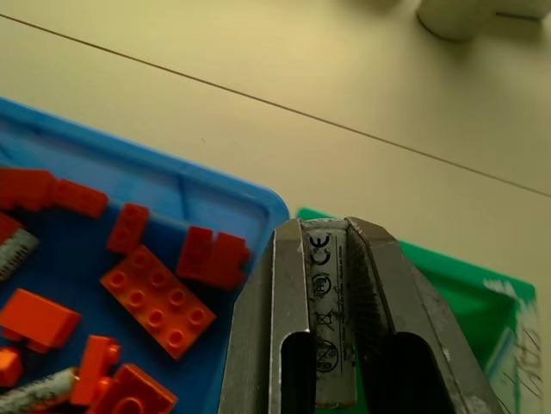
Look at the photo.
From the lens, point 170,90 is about 27.0 cm away.
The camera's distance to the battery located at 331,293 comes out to 8.8 cm.
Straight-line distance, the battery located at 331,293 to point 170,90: 23.6 cm.
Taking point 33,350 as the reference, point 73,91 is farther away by 7.8 cm.
